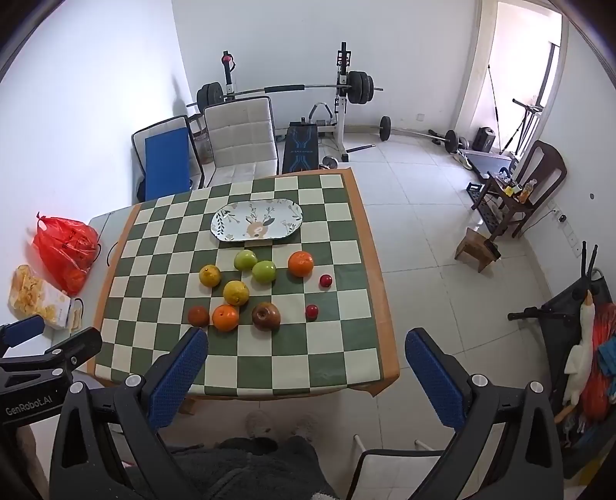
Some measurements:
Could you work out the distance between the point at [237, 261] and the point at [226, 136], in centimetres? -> 101.9 centimetres.
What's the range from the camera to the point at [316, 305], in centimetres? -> 55.2 centimetres.
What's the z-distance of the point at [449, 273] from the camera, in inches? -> 54.8 inches.
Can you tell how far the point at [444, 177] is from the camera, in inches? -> 77.1 inches.
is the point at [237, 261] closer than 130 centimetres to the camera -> Yes.
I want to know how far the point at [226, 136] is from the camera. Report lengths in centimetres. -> 120.8 centimetres.
